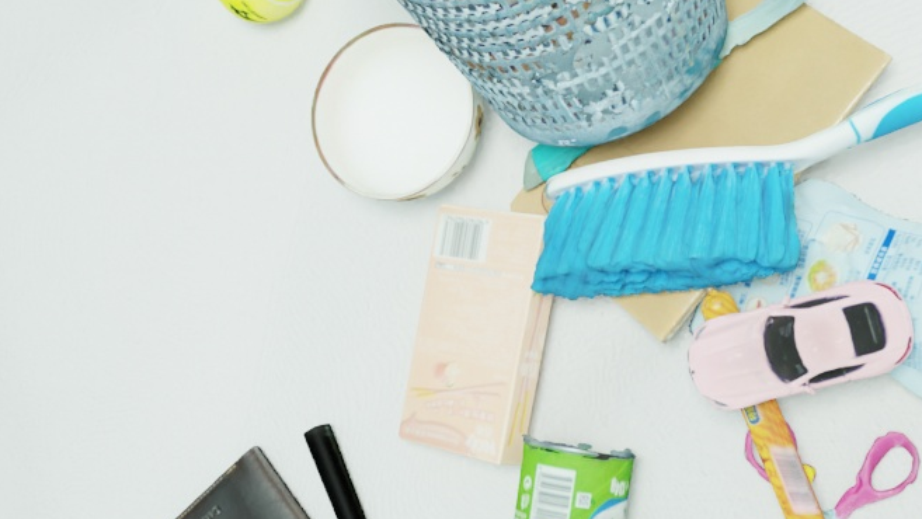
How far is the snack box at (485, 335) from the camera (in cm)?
82.0
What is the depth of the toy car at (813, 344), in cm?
70.7
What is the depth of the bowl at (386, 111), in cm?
83.8
